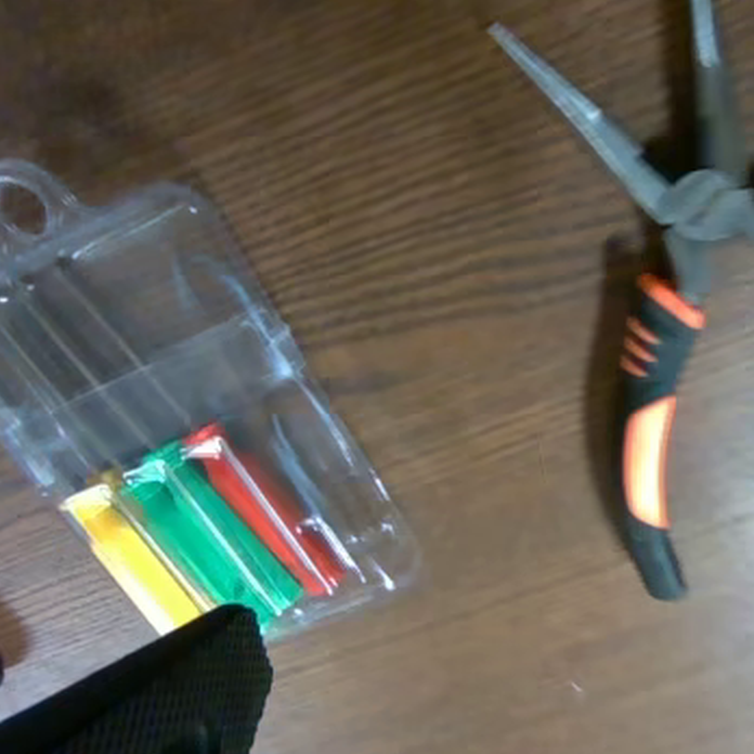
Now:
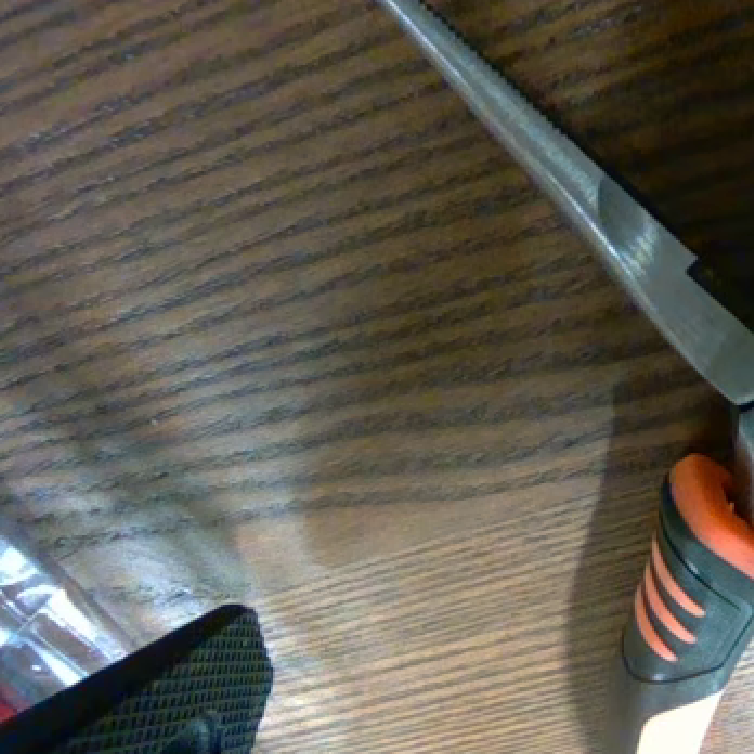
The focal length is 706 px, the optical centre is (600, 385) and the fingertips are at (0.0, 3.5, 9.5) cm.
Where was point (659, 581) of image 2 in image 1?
[633, 333]
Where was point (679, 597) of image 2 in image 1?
[644, 335]
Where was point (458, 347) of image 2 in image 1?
[524, 219]
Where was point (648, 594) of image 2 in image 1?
[627, 346]
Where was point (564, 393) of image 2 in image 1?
[579, 244]
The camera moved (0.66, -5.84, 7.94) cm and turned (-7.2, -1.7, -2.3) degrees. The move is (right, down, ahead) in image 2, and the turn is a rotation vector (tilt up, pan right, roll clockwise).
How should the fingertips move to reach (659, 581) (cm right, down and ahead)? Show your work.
Same point in image 1: (633, 333)
Lens distortion: small
Corrected for the turn = (633, 333) rotated by (7.2, 1.7, 2.3) degrees = (659, 244)
Shift in y = 244 − 581 = -337 px
Pixels from centre = 244 − 385 = -141 px
Depth = (focal length × move down − pixels from centre × move ahead) ÷ shift = (706 × (-5.84) − (-141) × 7.94) ÷ (-337) = (-4123.04 − (-1119.54)) ÷ (-337) = -3003.5 ÷ (-337) = 8.9 cm
Right of the camera = (x − centre x) × depth ÷ focal length = (659 − 600) × 8.9 ÷ 706 = 0.7 cm
Down from the camera = (y − centre y) × depth ÷ focal length = (581 − 385) × 8.9 ÷ 706 = 2.5 cm
Offset = (right, down, depth) − fingertips = (0.7, 2.5, 8.9) − (0.0, 3.5, 9.5) = (0.7, -1.0, -0.6) cm
Would closing now pinch that exact spot? maybe
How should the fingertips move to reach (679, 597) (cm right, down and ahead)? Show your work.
Same point in image 1: (644, 335)
Lens distortion: small
Corrected for the turn = (644, 335) rotated by (7.2, 1.7, 2.3) degrees = (670, 247)
Shift in y = 247 − 597 = -350 px
Pixels from centre = 247 − 385 = -138 px
Depth = (focal length × move down − pixels from centre × move ahead) ÷ shift = (706 × (-5.84) − (-138) × 7.94) ÷ (-350) = (-4123.04 − (-1095.72)) ÷ (-350) = -3027.32 ÷ (-350) = 8.6 cm
Right of the camera = (x − centre x) × depth ÷ focal length = (679 − 600) × 8.6 ÷ 706 = 1.0 cm
Down from the camera = (y − centre y) × depth ÷ focal length = (597 − 385) × 8.6 ÷ 706 = 2.6 cm
Offset = (right, down, depth) − fingertips = (1.0, 2.6, 8.6) − (0.0, 3.5, 9.5) = (1.0, -0.9, -0.9) cm
Would closing now pinch that exact spot? maybe
